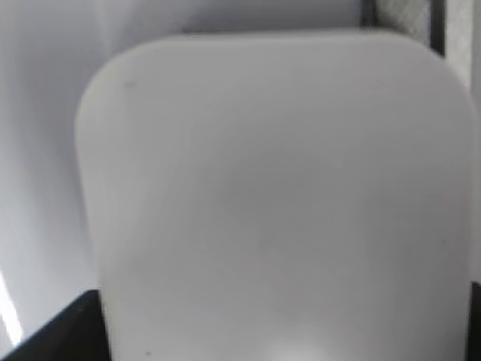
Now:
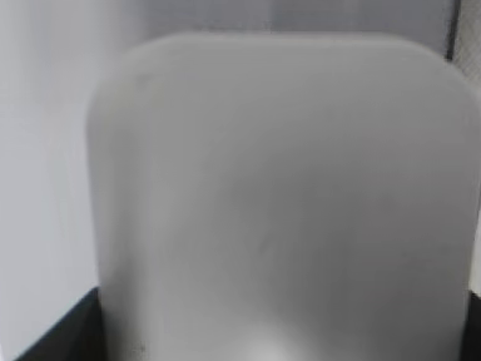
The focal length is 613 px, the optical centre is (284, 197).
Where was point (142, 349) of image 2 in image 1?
moved
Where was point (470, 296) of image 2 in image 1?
on the gripper
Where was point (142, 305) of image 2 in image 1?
moved
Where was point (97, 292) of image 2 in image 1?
on the gripper
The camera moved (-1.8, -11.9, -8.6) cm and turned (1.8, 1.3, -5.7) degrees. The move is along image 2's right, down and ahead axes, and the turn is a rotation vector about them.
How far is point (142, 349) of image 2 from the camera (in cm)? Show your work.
Same point in image 1: it moved, so can't triangulate
Depth by eye ≈ 10.9 cm
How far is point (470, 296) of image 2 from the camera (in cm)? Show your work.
Same point in image 1: it moves with the camera, so can't triangulate
Depth by eye ≈ 11.1 cm
